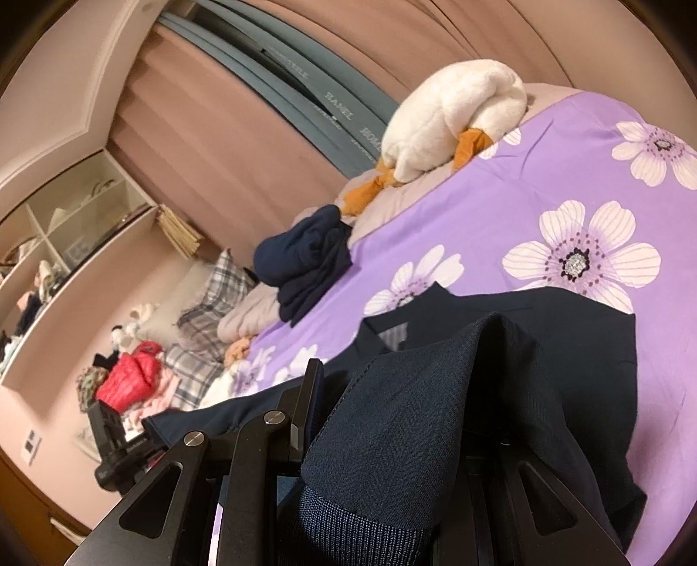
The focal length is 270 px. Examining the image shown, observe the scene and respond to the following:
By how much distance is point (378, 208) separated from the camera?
0.705 metres

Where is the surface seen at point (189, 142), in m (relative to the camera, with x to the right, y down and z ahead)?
(-0.953, -0.946, 1.222)

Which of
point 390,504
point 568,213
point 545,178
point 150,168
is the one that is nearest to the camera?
point 390,504

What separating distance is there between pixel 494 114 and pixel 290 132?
40.65 inches

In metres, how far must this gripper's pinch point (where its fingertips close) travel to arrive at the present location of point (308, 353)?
0.503

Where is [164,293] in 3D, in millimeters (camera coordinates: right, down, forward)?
(-1220, -33, 1505)

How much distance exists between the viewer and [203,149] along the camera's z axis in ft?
4.109

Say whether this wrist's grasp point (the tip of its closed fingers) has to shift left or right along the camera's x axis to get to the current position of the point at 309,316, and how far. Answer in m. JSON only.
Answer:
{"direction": "left", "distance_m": 0.108}

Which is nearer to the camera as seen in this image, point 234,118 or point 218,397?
point 218,397

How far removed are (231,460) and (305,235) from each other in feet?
2.356

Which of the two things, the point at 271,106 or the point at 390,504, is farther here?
the point at 271,106

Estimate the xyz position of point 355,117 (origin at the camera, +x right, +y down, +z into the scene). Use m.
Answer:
(0.042, -0.860, 1.073)

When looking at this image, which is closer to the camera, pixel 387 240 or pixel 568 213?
pixel 568 213

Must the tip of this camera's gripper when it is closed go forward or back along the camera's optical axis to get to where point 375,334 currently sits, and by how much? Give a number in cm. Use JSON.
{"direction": "forward", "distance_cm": 30.1}

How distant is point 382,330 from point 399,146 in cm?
52.5

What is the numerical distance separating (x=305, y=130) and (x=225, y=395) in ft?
3.970

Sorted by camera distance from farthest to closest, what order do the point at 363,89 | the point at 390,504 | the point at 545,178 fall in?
the point at 363,89 > the point at 545,178 > the point at 390,504

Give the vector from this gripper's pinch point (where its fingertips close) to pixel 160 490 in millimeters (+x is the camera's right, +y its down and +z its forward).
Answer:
(-56, 20, -81)

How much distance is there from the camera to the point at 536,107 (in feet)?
1.301

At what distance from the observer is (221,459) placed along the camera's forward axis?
66 millimetres

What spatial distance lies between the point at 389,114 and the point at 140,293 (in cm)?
179.9

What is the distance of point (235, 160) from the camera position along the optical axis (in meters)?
1.294

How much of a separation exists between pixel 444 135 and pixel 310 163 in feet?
2.906

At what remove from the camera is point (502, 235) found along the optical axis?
0.374m

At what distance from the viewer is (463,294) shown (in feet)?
1.204

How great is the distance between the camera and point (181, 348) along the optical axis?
1087mm

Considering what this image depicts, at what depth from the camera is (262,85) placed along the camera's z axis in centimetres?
96.8
